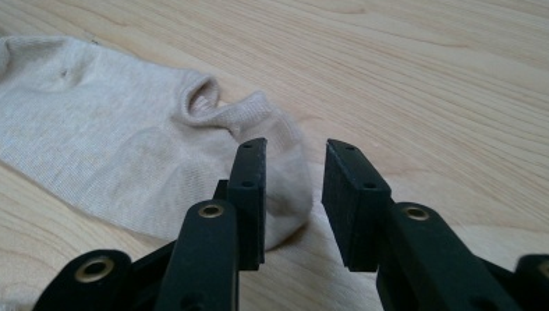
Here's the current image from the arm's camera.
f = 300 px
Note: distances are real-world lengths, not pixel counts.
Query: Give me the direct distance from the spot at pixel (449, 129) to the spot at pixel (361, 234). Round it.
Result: 10 centimetres
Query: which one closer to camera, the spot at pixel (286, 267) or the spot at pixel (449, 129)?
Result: the spot at pixel (286, 267)
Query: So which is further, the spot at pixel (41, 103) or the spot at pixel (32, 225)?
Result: the spot at pixel (41, 103)
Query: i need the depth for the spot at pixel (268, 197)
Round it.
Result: 10 centimetres
